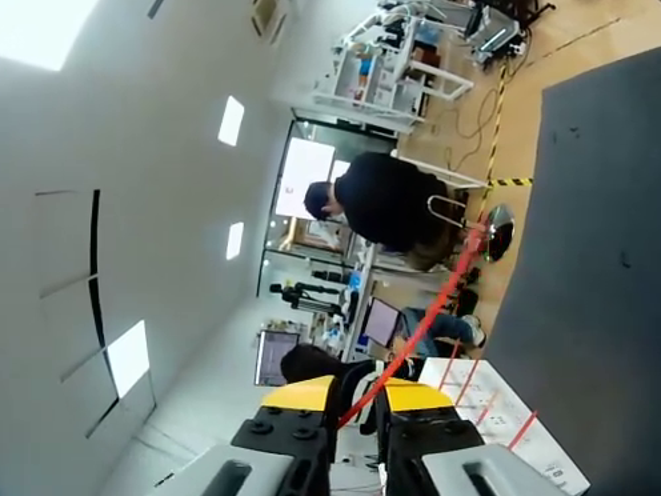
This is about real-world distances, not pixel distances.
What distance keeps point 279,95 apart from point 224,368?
4.32m

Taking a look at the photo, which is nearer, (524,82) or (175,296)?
(524,82)

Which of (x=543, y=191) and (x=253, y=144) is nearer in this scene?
(x=543, y=191)

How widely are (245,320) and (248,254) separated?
1291 millimetres

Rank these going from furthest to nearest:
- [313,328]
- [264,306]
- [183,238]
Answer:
[264,306]
[313,328]
[183,238]

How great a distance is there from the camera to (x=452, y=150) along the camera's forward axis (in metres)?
2.58

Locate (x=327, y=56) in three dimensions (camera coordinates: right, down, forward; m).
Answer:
(-0.132, -3.146, 3.856)

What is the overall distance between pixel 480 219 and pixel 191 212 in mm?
2940

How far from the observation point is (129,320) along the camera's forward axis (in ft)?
6.74

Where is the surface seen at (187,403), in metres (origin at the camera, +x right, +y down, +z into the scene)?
(-1.769, 1.817, 2.677)

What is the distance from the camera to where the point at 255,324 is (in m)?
5.03

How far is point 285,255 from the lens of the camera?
19.128 ft

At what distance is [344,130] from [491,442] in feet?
18.99

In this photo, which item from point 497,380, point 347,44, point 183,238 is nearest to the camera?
point 497,380

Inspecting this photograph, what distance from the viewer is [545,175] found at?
0.31 metres

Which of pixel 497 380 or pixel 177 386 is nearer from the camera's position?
pixel 497 380

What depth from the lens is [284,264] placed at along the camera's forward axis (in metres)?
5.86

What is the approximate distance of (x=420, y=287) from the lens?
1.94 m

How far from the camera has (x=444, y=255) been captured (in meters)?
1.58

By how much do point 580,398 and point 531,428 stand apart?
0.07 meters

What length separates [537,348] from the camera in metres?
0.27

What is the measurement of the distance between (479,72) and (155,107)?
2.91 m

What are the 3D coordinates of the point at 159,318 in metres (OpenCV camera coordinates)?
(-1.903, 0.740, 2.611)
